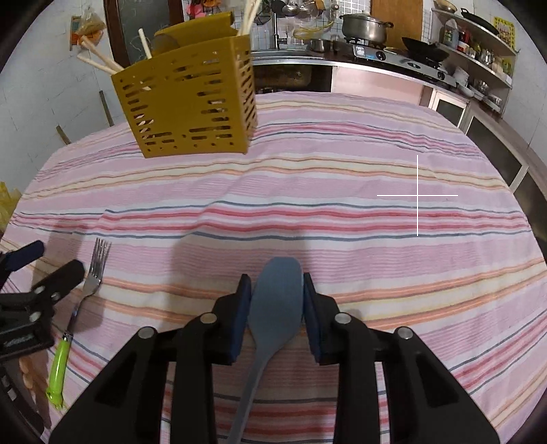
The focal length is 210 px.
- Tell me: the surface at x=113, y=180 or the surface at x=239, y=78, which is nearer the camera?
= surface at x=239, y=78
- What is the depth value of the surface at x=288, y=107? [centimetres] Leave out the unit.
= 27
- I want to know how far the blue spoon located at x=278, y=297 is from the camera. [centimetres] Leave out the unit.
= 11
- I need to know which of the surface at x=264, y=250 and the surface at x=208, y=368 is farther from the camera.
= surface at x=264, y=250
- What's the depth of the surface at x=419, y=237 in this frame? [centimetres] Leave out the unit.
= 14
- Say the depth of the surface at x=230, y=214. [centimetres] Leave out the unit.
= 16
